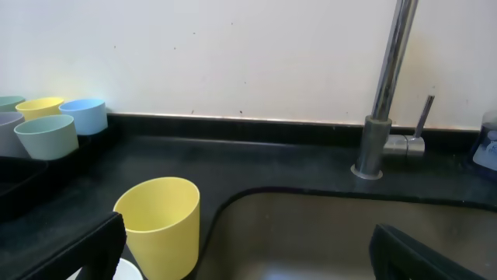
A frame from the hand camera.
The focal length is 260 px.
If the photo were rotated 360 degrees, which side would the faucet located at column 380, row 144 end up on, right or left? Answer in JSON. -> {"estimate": "right"}
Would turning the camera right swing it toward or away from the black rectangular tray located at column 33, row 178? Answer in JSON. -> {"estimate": "away from"}
